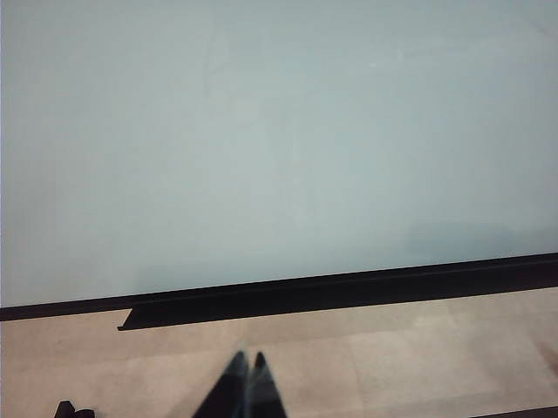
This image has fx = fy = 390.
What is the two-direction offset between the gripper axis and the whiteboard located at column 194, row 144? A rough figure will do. It's 4 in to the left and 3 in down in the gripper's frame.
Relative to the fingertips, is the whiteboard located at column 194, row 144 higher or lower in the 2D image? The whiteboard located at column 194, row 144 is higher in the 2D image.
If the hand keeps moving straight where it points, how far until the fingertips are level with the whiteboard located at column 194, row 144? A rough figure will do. About 14 in.
